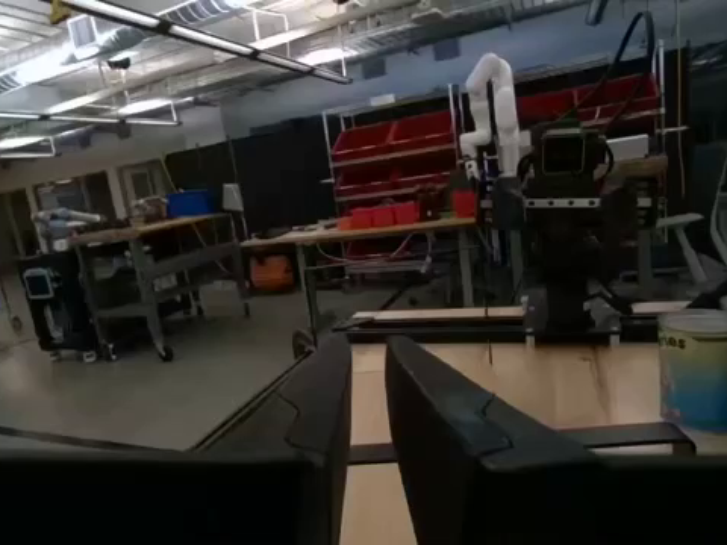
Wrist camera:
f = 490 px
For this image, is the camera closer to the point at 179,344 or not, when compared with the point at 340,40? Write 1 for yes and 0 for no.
1
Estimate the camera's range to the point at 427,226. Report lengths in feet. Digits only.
9.5
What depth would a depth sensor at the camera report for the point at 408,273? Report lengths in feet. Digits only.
12.0
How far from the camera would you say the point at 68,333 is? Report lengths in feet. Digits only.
11.9
